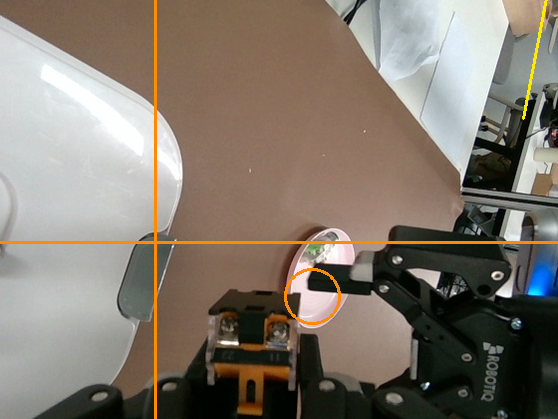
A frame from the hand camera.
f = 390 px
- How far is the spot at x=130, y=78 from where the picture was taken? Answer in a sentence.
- I'd estimate 403 mm.
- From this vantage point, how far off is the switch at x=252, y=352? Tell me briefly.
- Roughly 115 mm.
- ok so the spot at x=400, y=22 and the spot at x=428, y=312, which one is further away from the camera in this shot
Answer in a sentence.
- I think the spot at x=400, y=22.
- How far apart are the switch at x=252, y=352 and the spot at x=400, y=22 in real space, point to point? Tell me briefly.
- Approximately 780 mm.
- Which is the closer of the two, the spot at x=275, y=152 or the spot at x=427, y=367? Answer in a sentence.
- The spot at x=427, y=367 sits closer.
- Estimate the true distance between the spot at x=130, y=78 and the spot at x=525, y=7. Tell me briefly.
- Roughly 1246 mm in a straight line.
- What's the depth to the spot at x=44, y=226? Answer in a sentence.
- I'd say 229 mm.
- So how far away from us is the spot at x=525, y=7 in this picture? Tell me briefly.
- Somewhere near 1149 mm.
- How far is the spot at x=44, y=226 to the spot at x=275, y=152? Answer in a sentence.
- That's roughly 376 mm.
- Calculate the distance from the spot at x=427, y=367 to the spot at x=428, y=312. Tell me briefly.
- Approximately 32 mm.
